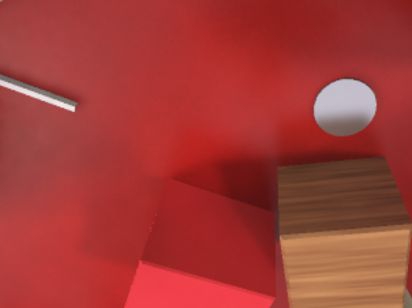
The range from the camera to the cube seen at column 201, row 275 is 13.8 centimeters.
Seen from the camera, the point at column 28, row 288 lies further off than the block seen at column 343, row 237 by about 9.5 centimeters.
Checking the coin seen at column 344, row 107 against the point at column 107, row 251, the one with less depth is the coin seen at column 344, row 107.
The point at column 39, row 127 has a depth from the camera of 17.0 centimeters.
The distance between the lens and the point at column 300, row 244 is 13.1 centimeters.
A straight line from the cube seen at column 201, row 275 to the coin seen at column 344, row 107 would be 7.6 centimeters long.
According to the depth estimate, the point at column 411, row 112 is 14.6 centimeters from the camera.
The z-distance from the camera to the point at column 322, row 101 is 14.7 centimeters.
